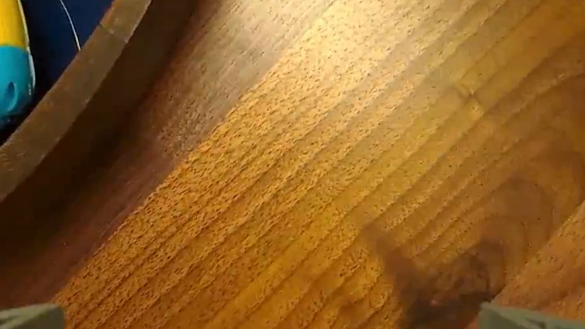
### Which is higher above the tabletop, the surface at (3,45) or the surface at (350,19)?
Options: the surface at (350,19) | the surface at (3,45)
the surface at (3,45)

